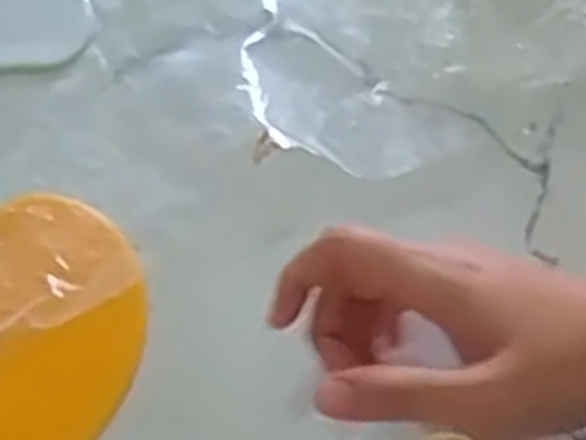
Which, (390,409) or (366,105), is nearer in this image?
(390,409)

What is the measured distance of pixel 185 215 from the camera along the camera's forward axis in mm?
492

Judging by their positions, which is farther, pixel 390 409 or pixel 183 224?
pixel 183 224

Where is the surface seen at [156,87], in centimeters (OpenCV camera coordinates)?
(-6.6, -6.4, 55.0)

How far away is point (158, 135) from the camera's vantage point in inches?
20.78

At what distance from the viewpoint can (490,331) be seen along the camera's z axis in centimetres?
39.2

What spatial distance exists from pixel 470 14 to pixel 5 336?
263 mm

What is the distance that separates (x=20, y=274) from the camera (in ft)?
1.65

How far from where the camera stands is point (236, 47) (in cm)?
53.1

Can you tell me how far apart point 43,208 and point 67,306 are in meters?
0.06

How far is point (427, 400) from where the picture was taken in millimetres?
389

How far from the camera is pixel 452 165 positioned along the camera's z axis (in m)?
0.52

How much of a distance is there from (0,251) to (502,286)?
23.4cm

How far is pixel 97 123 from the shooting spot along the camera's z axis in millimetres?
552

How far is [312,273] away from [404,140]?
13.3cm

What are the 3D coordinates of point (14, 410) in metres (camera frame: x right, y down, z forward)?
(-0.112, 0.076, 0.468)

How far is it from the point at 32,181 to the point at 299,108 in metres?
0.13

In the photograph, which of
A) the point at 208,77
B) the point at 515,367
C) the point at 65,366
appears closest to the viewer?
the point at 515,367

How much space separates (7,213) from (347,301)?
0.18 meters

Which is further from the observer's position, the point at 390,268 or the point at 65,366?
the point at 65,366

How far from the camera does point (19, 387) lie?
472mm

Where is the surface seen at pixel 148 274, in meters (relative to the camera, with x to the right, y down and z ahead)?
(-0.061, 0.023, 0.489)

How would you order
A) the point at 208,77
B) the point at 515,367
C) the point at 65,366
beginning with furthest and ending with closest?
the point at 208,77
the point at 65,366
the point at 515,367
